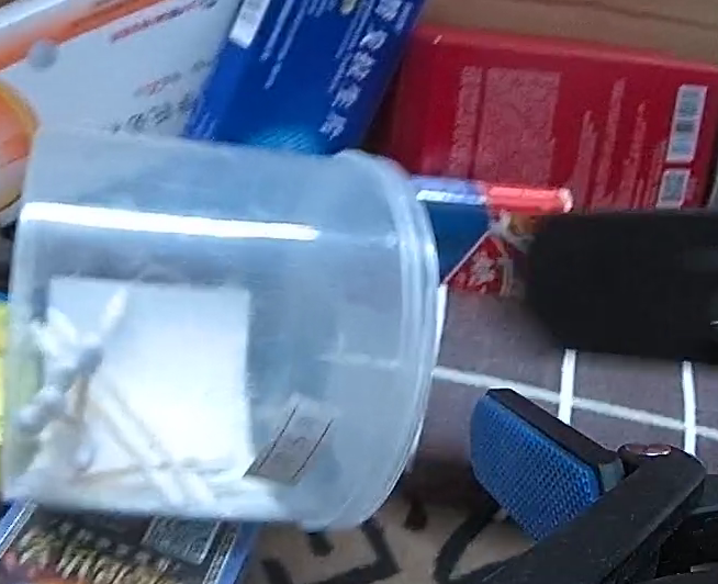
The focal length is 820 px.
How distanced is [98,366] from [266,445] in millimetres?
37

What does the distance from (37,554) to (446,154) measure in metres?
0.175

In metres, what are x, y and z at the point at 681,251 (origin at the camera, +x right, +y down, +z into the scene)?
(0.041, -0.004, 0.099)

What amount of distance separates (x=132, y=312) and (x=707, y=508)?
105mm

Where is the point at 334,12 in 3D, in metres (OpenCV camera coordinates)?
(-0.006, -0.086, 0.243)

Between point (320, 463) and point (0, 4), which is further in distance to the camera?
point (0, 4)

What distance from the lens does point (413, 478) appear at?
0.223 metres

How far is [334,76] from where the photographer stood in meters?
0.255

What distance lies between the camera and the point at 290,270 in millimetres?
159

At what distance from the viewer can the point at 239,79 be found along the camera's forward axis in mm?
237

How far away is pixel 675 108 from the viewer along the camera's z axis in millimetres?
299

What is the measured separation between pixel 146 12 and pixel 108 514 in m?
0.147

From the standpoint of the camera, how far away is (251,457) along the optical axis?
0.534ft

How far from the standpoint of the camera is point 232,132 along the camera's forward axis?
246 millimetres

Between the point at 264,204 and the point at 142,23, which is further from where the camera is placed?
the point at 142,23

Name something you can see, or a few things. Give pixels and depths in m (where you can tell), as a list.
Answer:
- blue box [310, 36]: 0.242 m
- glossy card [112, 563]: 0.181 m
- red box [557, 108]: 0.277 m
- clear plastic tub [222, 327]
- orange-and-white medicine box [74, 53]: 0.231 m

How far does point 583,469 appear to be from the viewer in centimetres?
10.8

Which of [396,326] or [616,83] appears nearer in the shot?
[396,326]
